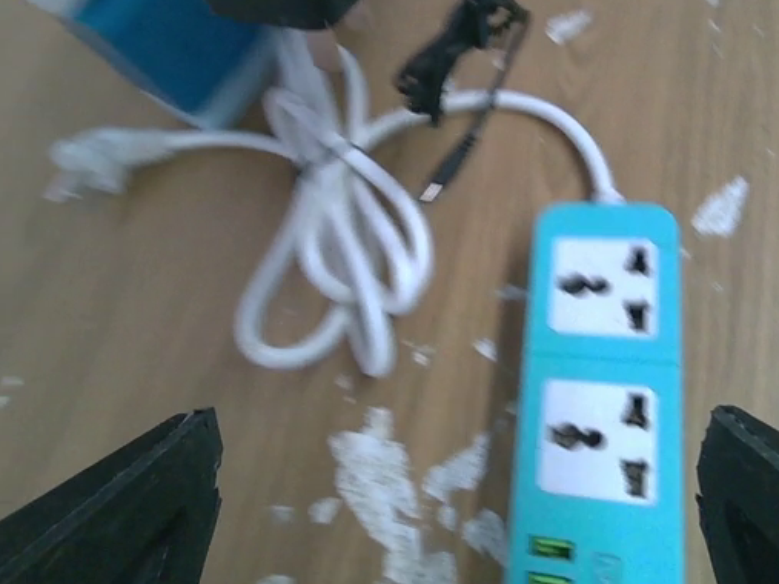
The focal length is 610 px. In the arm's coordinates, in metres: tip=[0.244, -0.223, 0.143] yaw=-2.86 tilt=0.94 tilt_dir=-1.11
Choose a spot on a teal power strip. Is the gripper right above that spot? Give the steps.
Teal power strip: pixel (596, 517)
Going straight down, the gripper lands at: (539, 489)
Offset right in the image ≈ 0.016 m
Offset up in the image ≈ -0.008 m
Image right, in the arm's axes = (cos(yaw), sin(yaw)) = (cos(-2.86), sin(-2.86)) = (-0.961, -0.278)
Image up, in the arm's axes = (-sin(yaw), cos(yaw)) = (0.278, -0.961)
Move = offset right × image right + offset up × image up = 0.016 × (-0.961, -0.278) + (-0.008) × (0.278, -0.961) = (-0.018, 0.003) m
Target = tip + move = (0.244, -0.223) + (-0.018, 0.003) = (0.226, -0.220) m
Distance to move = √((-0.018)² + 0.003²) = 0.018 m
Lined up (within 0.02 m)? 0.018 < 0.02, so yes
